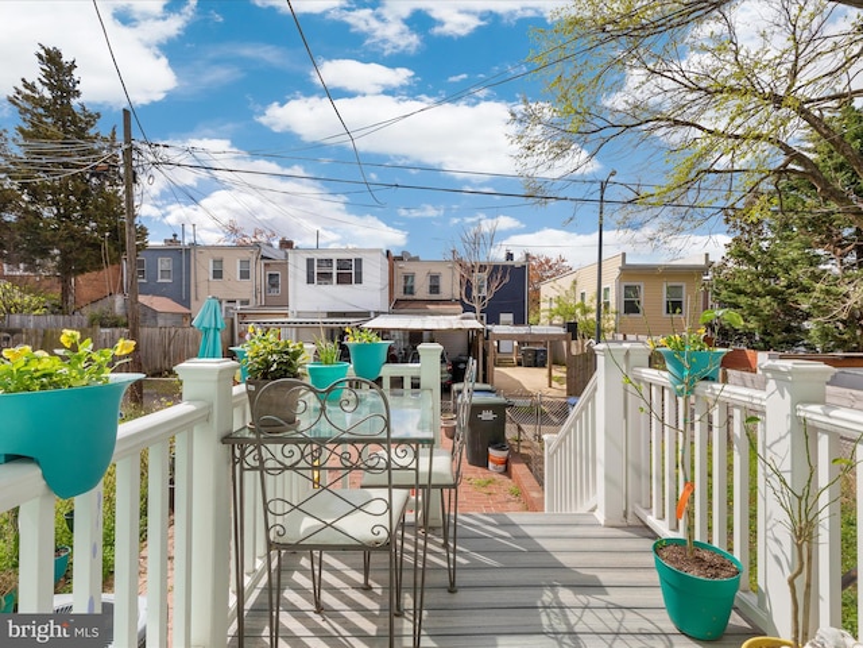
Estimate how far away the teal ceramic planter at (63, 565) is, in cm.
279.5
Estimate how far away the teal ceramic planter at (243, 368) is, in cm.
210.3
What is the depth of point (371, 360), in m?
2.66
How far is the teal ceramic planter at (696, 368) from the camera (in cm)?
196.2
